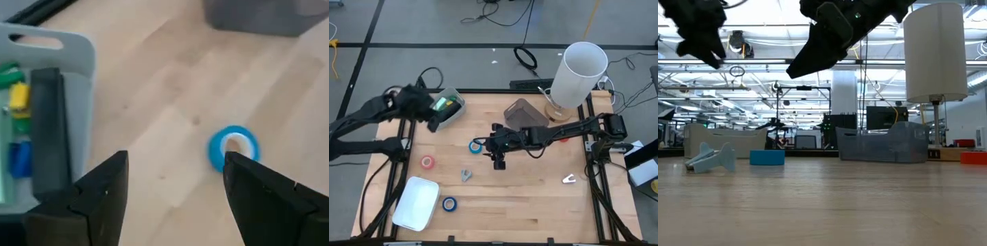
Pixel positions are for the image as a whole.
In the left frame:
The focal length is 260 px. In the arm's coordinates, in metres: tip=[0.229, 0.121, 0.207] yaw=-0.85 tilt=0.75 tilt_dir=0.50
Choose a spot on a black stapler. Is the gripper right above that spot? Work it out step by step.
Black stapler: at (49, 140)
Going straight down, the gripper lands at: (123, 195)
Gap right in the image ≈ -0.079 m
Gap up in the image ≈ 0.046 m
Image right, in the arm's axes = (cos(yaw), sin(yaw)) = (cos(-0.85), sin(-0.85)) = (0.660, -0.751)
Image up, in the arm's axes = (-sin(yaw), cos(yaw)) = (0.751, 0.660)
Move = gap right × image right + gap up × image up = -0.079 × (0.660, -0.751) + 0.046 × (0.751, 0.660) = (-0.018, 0.090) m
Goal = tip + move = (0.229, 0.121) + (-0.018, 0.090) = (0.211, 0.211) m
Distance to move = √((-0.018)² + 0.090²) = 0.092 m
Lined up (within 0.02 m)? 0.092 ≥ 0.02, so no
